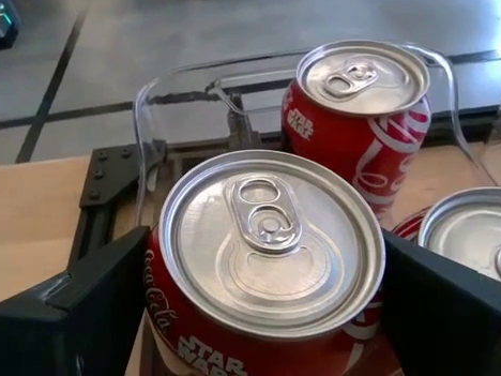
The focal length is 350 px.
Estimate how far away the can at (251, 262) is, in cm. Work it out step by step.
Real size ≈ 5.7 cm
Endpoints: (145, 262), (383, 262)
Apparent size = 383 - 145 = 238 px
Depth = focal length * real size / apparent size = 350 * 5.7 / 238 = 8.4 cm
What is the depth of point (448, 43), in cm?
184.7
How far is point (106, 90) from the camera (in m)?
1.875
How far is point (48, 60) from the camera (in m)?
2.174
